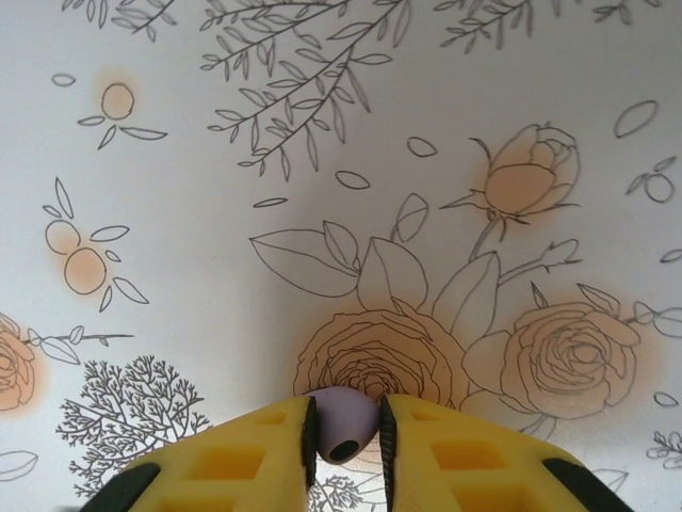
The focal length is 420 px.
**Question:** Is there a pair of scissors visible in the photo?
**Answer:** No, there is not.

**Question:** Is the spot at x=268, y=28 less than 0.05 m away from where the picture was taken?
**Answer:** no

**Question:** The spot at x=341, y=286: less than 0.2 m from camera?
**Answer:** yes

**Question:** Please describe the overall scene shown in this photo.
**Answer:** A yellow and black gripper reaches in from the bottom of the view, with a small, rounded purple object that has a dark oval opening between its jaws. Beneath it is a pale surface printed with line drawings of flowers, leaves, sprigs and berries, some of which are tinted soft orange.

**Question:** Tell me how far into the scene the lilac earbud at x=341, y=416 sits, measured from the camera. Roughly is fine. Tell me briefly.
**Answer:** Estimated at 0.09 m.

**Question:** Is the gap between the camera and the table at x=212, y=212 smaller than 0.045 m?
**Answer:** no

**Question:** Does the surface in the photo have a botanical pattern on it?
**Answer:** Yes, the surface is decorated with a botanical pattern.

